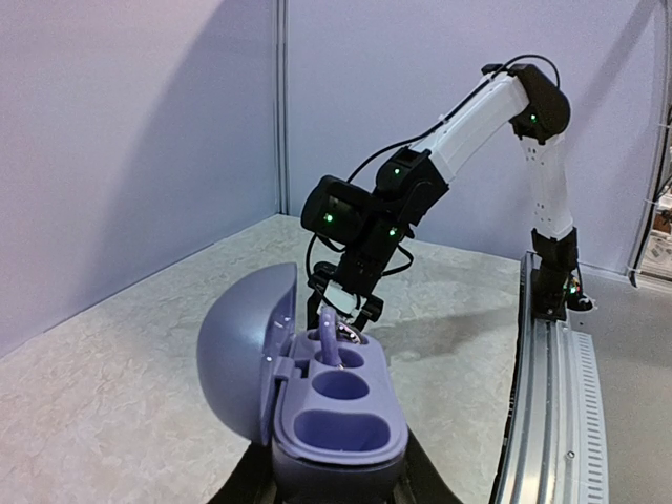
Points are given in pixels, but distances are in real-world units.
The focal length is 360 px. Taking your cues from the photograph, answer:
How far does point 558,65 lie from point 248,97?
78.1cm

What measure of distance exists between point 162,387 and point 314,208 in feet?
1.012

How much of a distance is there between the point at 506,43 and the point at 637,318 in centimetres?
66.6

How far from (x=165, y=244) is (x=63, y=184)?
0.927 feet

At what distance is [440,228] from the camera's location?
91.6cm

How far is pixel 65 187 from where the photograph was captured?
20.00 inches

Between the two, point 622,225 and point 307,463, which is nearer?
point 307,463

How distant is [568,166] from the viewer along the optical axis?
697 mm

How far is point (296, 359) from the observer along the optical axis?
8.6 centimetres

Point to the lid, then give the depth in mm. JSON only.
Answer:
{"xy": [240, 336], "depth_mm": 72}

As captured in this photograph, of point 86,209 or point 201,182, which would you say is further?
point 201,182

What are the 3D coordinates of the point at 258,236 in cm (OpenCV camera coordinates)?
(-18.9, -2.6, 90.1)

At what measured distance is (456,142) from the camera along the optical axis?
0.410m

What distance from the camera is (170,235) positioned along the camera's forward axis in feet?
2.477

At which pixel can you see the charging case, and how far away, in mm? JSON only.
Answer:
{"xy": [341, 419], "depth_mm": 66}

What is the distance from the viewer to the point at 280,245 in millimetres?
857

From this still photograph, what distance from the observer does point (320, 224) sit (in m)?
0.403

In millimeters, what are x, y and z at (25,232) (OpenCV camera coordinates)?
(-520, -25, 451)

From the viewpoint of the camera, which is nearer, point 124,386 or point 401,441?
point 401,441
